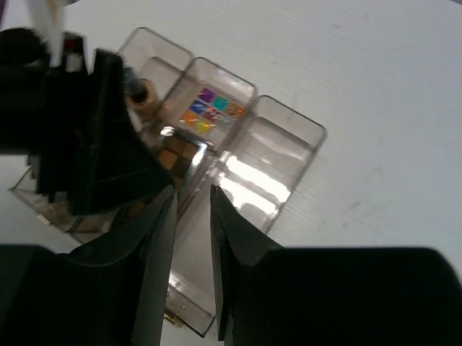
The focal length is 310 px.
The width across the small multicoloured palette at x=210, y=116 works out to 5.4 cm.
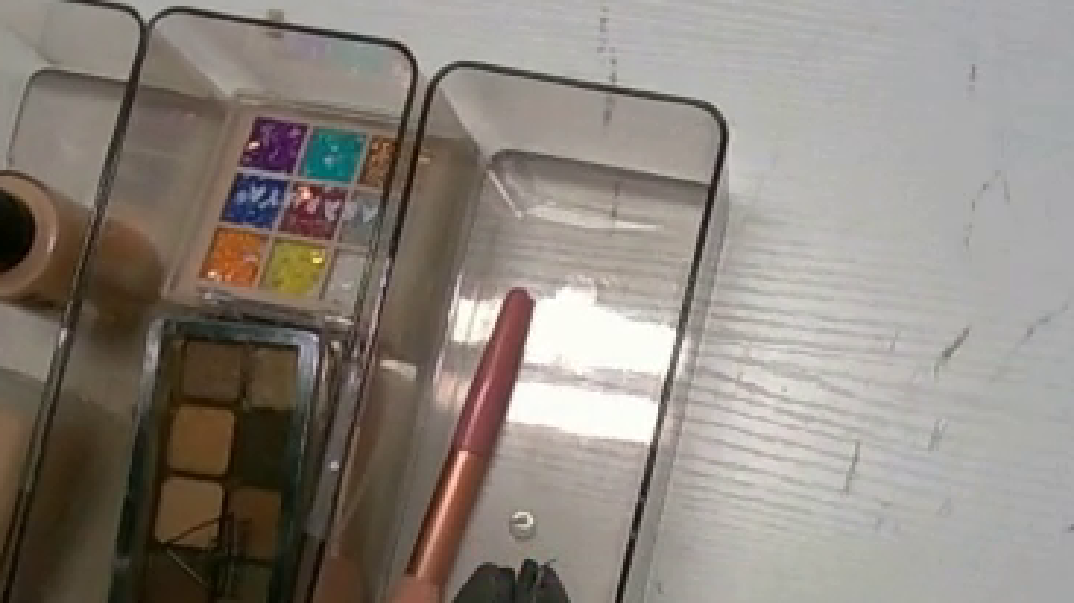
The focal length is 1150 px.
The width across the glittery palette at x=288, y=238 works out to 4.9 cm.
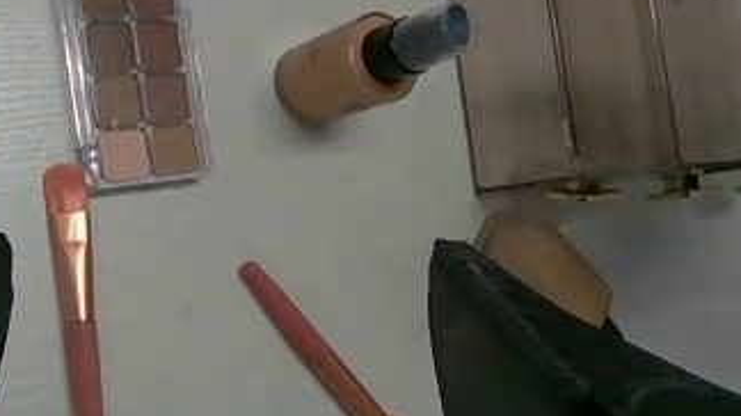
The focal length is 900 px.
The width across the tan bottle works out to 3.3 cm.
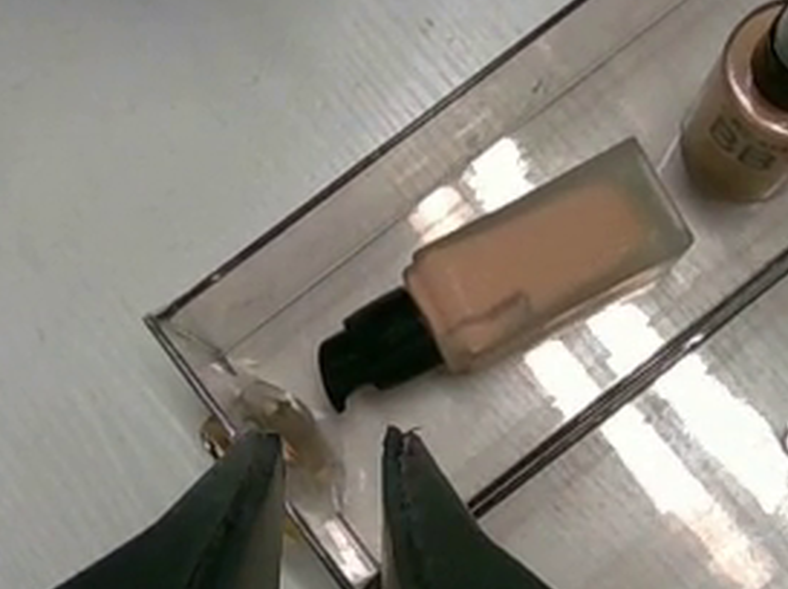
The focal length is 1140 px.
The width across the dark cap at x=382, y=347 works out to 2.0 cm.
